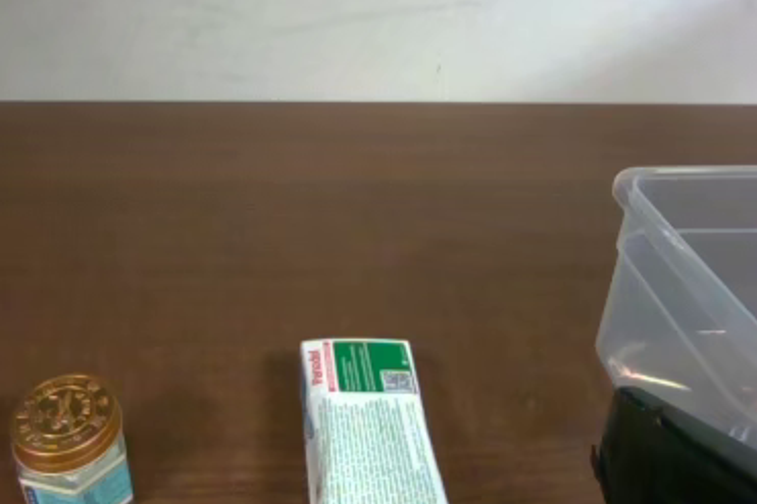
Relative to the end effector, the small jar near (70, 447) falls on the left.
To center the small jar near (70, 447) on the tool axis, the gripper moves 76 mm to the left and 113 mm down.
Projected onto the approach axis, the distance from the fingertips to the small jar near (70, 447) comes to 100 mm.
